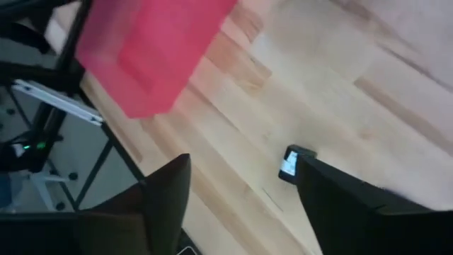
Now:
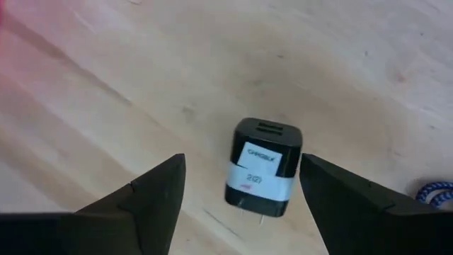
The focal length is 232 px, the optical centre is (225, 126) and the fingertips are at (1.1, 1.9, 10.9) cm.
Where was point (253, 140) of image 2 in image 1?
[295, 150]
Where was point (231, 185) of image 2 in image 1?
[282, 170]
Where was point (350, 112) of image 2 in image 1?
[340, 147]
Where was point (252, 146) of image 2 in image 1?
[294, 153]
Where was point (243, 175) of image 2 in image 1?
[288, 165]
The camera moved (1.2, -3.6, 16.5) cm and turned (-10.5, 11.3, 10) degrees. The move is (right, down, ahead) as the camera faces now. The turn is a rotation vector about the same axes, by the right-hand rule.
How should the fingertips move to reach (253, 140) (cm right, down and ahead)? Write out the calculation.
Same point in image 1: (295, 150)
Lens distortion: small
With the camera's turn undone = (295, 150) rotated by (10.5, -11.3, -10) degrees = (247, 99)
Parallax in y = 99 − 140 = -41 px
Pixels from centre = 99 − 126 = -27 px
Depth = (focal length × move down − pixels from centre × move ahead) ÷ parallax = (232 × (-3.6) − (-27) × 16.5) ÷ (-41) = (-835.2 − (-445.5)) ÷ (-41) = -389.7 ÷ (-41) = 9.5 cm
Right of the camera = (x − centre x) × depth ÷ focal length = (253 − 225) × 9.5 ÷ 232 = 1.1 cm
Down from the camera = (y − centre y) × depth ÷ focal length = (140 − 126) × 9.5 ÷ 232 = 0.6 cm
Offset = (right, down, depth) − fingertips = (1.1, 0.6, 9.5) − (1.1, 1.9, 10.9) = (0.0, -1.3, -1.4) cm
Between the fingers? maybe
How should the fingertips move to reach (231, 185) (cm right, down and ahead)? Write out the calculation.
Same point in image 1: (282, 170)
Lens distortion: small
With the camera's turn undone = (282, 170) rotated by (10.5, -11.3, -10) degrees = (238, 120)
Parallax in y = 120 − 185 = -65 px
Pixels from centre = 120 − 126 = -6 px
Depth = (focal length × move down − pixels from centre × move ahead) ÷ parallax = (232 × (-3.6) − (-6) × 16.5) ÷ (-65) = (-835.2 − (-99)) ÷ (-65) = -736.2 ÷ (-65) = 11.3 cm
Right of the camera = (x − centre x) × depth ÷ focal length = (231 − 225) × 11.3 ÷ 232 = 0.3 cm
Down from the camera = (y − centre y) × depth ÷ focal length = (185 − 126) × 11.3 ÷ 232 = 2.9 cm
Offset = (right, down, depth) − fingertips = (0.3, 2.9, 11.3) − (1.1, 1.9, 10.9) = (-0.8, 1.0, 0.4) cm
Between the fingers? maybe
